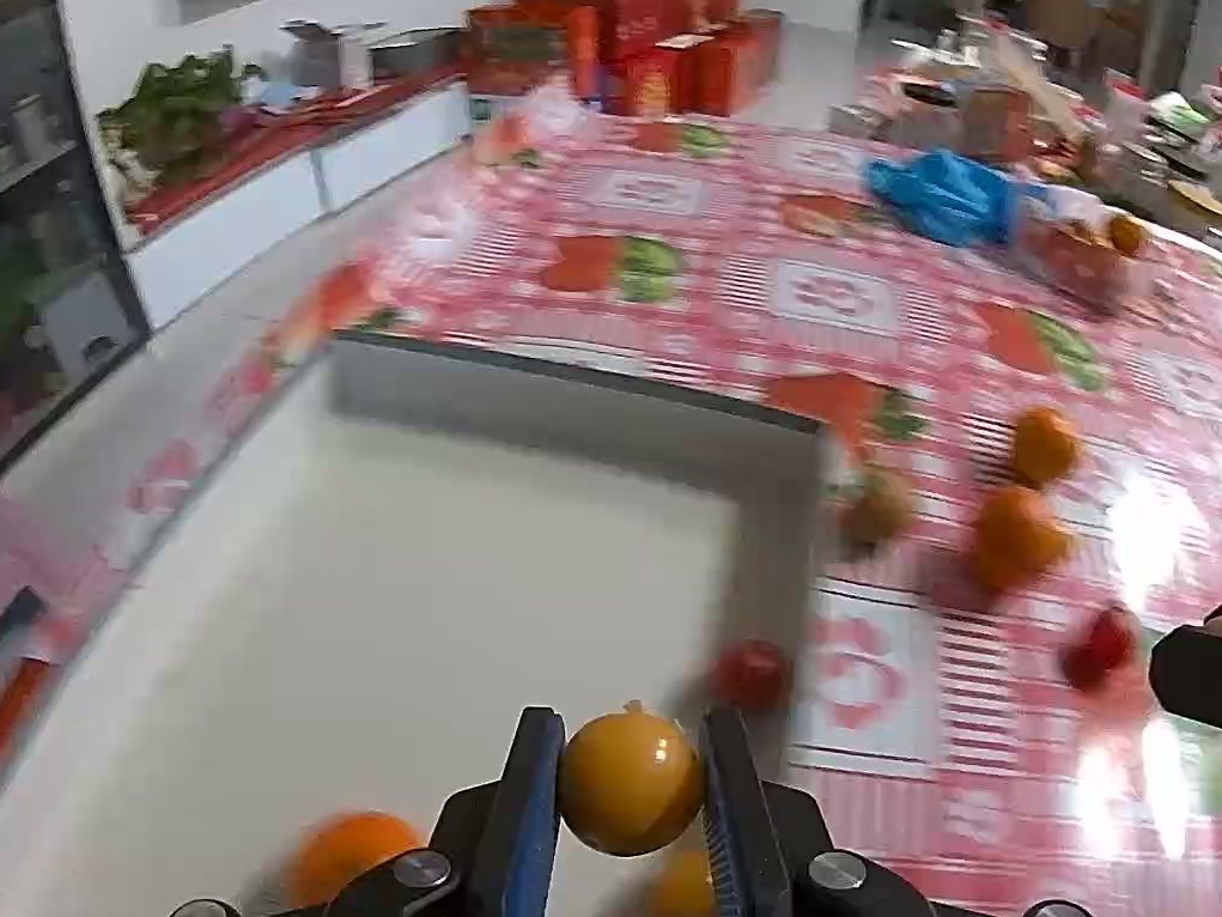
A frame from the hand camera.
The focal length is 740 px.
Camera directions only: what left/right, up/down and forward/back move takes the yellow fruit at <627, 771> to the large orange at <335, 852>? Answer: Left 0.067 metres, then down 0.038 metres, then forward 0.045 metres.
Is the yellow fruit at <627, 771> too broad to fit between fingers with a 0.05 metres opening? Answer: No.
